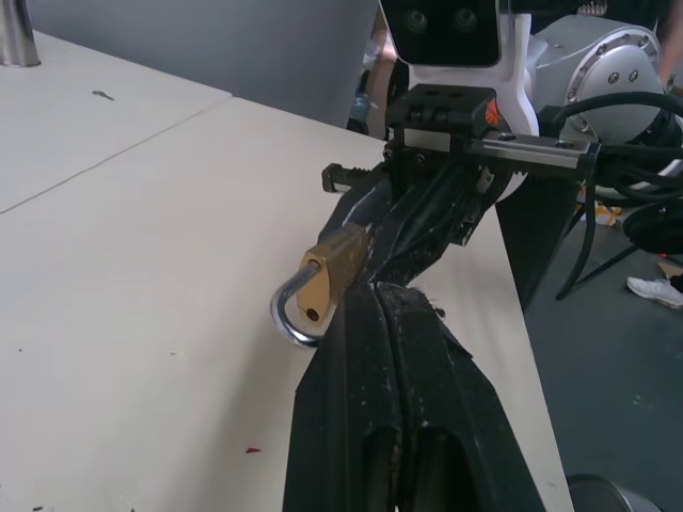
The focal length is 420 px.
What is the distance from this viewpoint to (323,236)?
13.1 cm

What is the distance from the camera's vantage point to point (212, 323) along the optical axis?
23.8 cm

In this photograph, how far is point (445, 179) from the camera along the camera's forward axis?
0.468 ft

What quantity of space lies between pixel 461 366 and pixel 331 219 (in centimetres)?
8.3

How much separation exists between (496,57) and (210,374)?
0.188m

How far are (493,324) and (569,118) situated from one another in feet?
0.477

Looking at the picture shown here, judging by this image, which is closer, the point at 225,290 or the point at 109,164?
the point at 225,290

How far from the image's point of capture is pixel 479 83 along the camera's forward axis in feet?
0.502

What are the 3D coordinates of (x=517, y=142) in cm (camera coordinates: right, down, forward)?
(5.9, -3.9, 14.3)

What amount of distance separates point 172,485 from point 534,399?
203mm

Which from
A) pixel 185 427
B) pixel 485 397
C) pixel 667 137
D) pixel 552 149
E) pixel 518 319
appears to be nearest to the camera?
pixel 485 397

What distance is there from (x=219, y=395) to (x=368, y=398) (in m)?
0.166

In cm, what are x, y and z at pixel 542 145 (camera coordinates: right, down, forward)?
(7.0, -3.9, 14.6)

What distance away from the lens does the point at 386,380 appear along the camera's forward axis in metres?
0.063

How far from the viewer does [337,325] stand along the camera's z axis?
77 millimetres

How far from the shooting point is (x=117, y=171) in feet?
1.124

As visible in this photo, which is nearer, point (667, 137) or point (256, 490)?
point (256, 490)

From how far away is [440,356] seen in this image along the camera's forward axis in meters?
0.067

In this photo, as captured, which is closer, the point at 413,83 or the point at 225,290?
the point at 413,83

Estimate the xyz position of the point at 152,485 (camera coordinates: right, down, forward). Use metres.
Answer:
(-0.076, 0.092, 0.166)

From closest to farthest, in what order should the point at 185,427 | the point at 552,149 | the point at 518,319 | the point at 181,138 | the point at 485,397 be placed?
1. the point at 485,397
2. the point at 552,149
3. the point at 185,427
4. the point at 518,319
5. the point at 181,138

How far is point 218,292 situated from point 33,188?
0.165 meters

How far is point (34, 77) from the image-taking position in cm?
47.4
